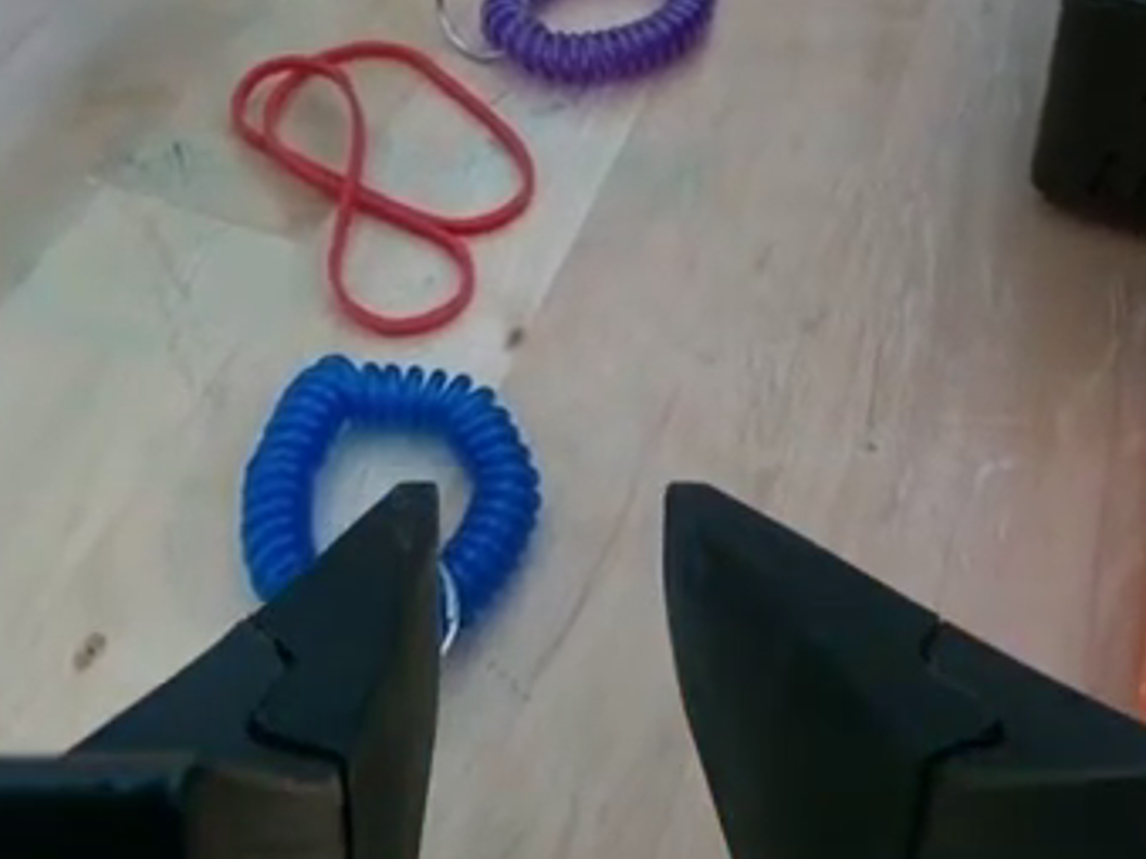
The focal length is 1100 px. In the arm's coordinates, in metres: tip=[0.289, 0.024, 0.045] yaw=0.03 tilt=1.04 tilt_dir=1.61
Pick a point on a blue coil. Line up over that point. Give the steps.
Blue coil: at (373, 397)
Where the gripper would land: (529, 714)
Offset right in the image ≈ -0.023 m
Offset up in the image ≈ 0.048 m
Image right, in the arm's axes = (cos(yaw), sin(yaw)) = (cos(0.03), sin(0.03)) = (1.000, 0.030)
Image up, in the arm's axes = (-sin(yaw), cos(yaw)) = (-0.030, 1.000)
Move = offset right × image right + offset up × image up = -0.023 × (1.000, 0.030) + 0.048 × (-0.030, 1.000) = (-0.024, 0.047) m
Goal = tip + move = (0.289, 0.024) + (-0.024, 0.047) = (0.265, 0.071) m
Length of the move = √((-0.024)² + 0.047²) = 0.053 m
Lined up before moving (within 0.02 m)? 0.053 ≥ 0.02, so no
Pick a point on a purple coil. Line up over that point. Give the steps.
Purple coil: at (583, 59)
Where the gripper would land: (529, 714)
Offset right in the image ≈ 0.017 m
Offset up in the image ≈ 0.132 m
Image right, in the arm's axes = (cos(yaw), sin(yaw)) = (cos(0.03), sin(0.03)) = (1.000, 0.030)
Image up, in the arm's axes = (-sin(yaw), cos(yaw)) = (-0.030, 1.000)
Move = offset right × image right + offset up × image up = 0.017 × (1.000, 0.030) + 0.132 × (-0.030, 1.000) = (0.013, 0.133) m
Goal = tip + move = (0.289, 0.024) + (0.013, 0.133) = (0.302, 0.157) m
Length of the move = √(0.013² + 0.133²) = 0.134 m
Lined up before moving (within 0.02 m)? 0.134 ≥ 0.02, so no
